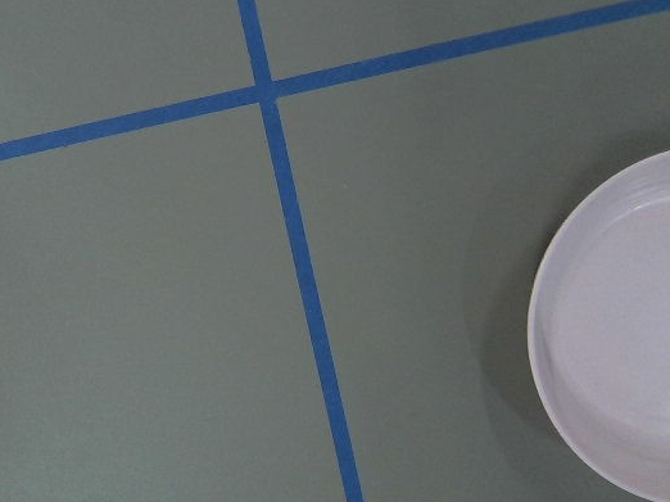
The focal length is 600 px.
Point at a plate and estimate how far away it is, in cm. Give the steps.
Location: (619, 358)
Edges: (598, 186), (598, 474)
Span in pixels = 474 - 186 = 288 px
Physical span ≈ 15.6 cm
Distance from the camera = focal length * physical span / span in pixels = 600 * 15.6 / 288 = 32.5 cm
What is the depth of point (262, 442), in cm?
35.6
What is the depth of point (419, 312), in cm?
35.0
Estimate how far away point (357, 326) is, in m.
0.352
